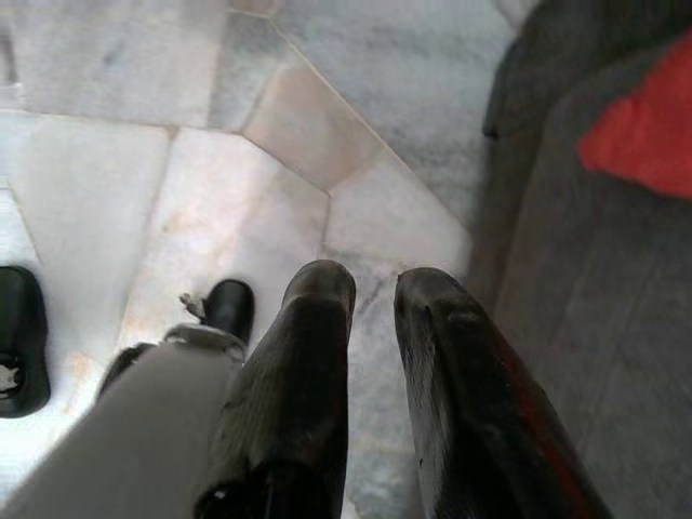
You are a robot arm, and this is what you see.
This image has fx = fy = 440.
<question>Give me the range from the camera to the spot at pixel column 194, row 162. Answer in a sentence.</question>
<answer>The spot at pixel column 194, row 162 is at a depth of 622 millimeters.</answer>
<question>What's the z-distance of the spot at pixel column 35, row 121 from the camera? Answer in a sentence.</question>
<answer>The scene depth at the spot at pixel column 35, row 121 is 581 millimeters.</answer>
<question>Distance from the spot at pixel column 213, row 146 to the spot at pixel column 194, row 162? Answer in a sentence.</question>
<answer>The segment joining the spot at pixel column 194, row 162 and the spot at pixel column 213, row 146 has a length of 37 millimeters.</answer>
